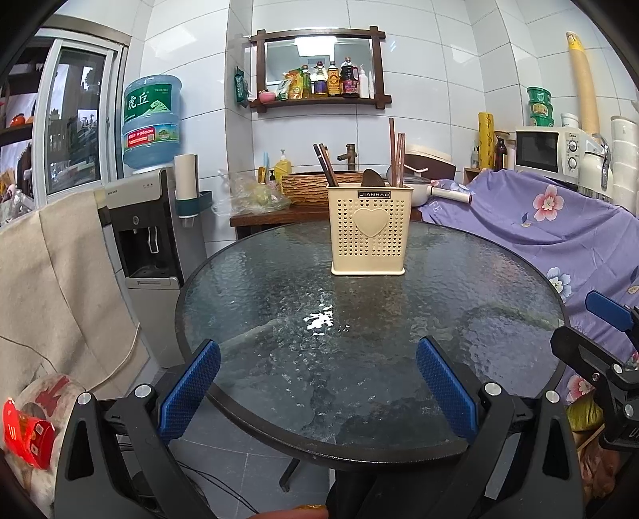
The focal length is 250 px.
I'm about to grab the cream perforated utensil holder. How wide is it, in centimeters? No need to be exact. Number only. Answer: 13
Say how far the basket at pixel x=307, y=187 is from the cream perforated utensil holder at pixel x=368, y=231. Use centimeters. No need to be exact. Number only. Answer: 62
